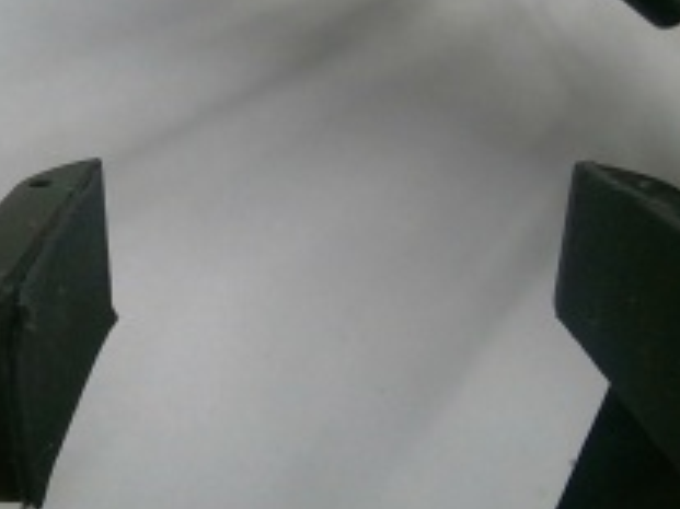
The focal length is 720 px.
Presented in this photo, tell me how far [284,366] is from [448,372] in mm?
63

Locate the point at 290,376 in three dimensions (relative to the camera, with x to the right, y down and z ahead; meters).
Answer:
(-0.014, 0.033, 0.198)

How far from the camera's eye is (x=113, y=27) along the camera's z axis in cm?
20.0

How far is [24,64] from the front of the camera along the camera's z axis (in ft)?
0.586

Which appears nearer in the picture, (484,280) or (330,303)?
(330,303)

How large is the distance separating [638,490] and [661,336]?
0.207m

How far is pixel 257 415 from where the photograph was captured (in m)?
0.187

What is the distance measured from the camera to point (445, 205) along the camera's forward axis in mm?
263

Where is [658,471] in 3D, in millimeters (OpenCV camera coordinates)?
(113, 77, 276)

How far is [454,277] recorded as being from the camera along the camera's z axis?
0.252 metres

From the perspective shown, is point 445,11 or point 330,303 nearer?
point 330,303

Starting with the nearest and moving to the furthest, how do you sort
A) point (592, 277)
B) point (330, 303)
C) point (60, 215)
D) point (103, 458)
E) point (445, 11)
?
point (60, 215), point (592, 277), point (103, 458), point (330, 303), point (445, 11)

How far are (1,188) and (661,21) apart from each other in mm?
180

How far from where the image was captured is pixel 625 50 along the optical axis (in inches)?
15.81

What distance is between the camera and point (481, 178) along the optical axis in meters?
0.282

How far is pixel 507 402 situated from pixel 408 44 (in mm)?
141

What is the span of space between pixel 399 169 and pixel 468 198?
33 mm

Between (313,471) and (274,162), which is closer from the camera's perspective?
(313,471)

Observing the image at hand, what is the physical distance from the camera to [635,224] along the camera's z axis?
96mm

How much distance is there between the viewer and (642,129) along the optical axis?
37.9cm

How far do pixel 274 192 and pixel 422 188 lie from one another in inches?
2.55

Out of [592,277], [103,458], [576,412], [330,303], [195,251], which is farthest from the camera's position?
[576,412]

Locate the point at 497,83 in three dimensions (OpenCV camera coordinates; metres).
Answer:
(0.067, -0.074, 0.313)
